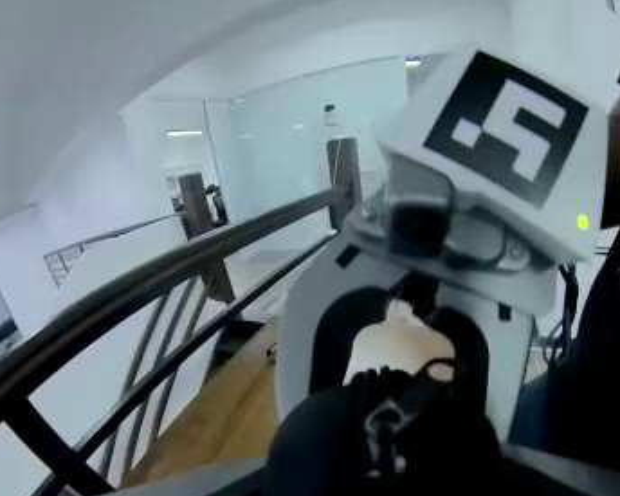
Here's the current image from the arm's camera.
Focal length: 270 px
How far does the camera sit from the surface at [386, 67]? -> 3033 millimeters.
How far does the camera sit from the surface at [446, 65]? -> 92 millimeters.
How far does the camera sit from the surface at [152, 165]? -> 3168 millimeters.
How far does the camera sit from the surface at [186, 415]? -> 518 millimeters.
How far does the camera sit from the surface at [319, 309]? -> 116 millimeters.
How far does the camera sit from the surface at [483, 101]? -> 84 millimeters.
